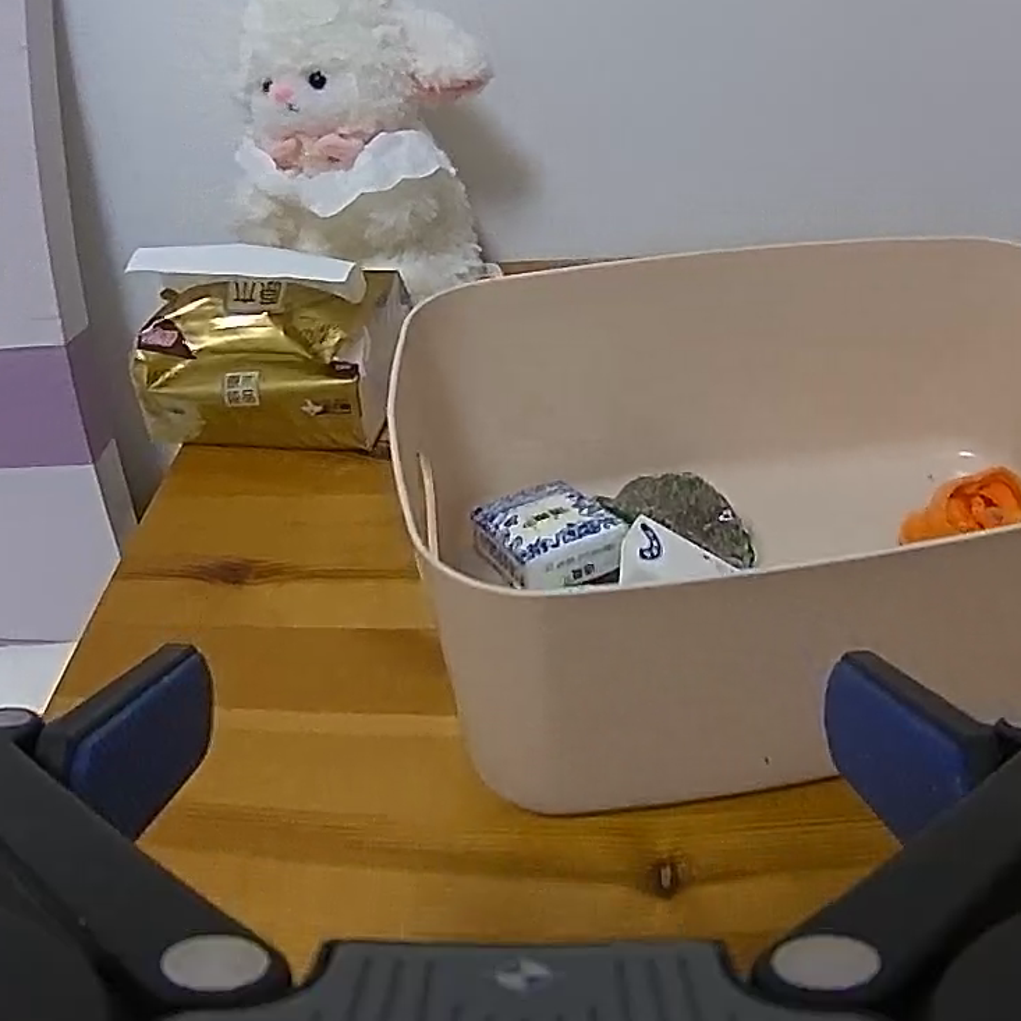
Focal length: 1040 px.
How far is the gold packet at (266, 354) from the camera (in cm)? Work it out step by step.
Actual span ≈ 9.1 cm
Opposite edges: (262, 446), (270, 277)
Span in the image = √((270 − 262)² + (446 − 277)²) = 169 px
Depth = focal length × actual span ÷ span in the image = 1040 × 9.1 ÷ 169 = 56.0 cm
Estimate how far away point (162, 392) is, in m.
0.541
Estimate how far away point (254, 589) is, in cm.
45.9
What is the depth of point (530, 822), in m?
0.342
